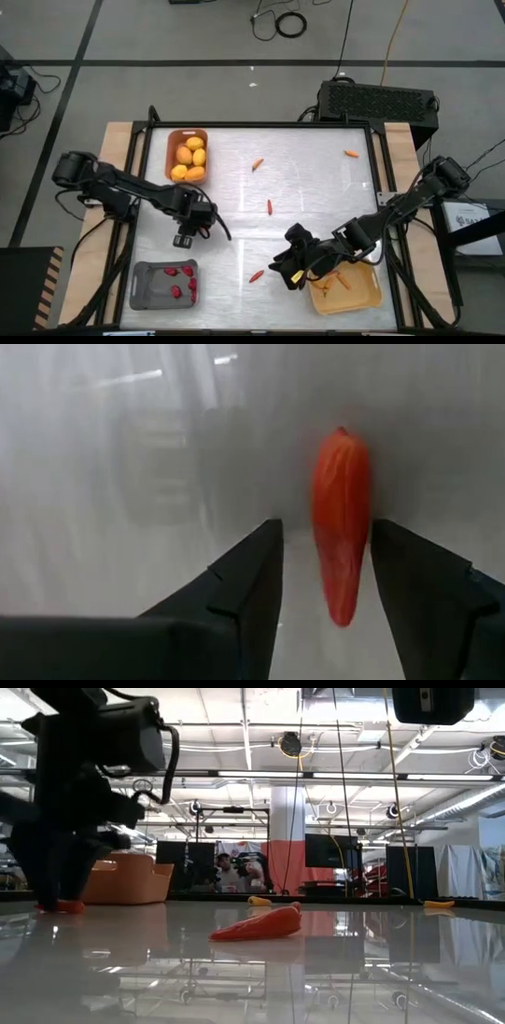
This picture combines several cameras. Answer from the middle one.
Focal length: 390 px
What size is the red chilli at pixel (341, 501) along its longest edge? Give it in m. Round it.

0.05 m

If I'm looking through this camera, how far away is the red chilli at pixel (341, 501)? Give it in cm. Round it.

10 cm

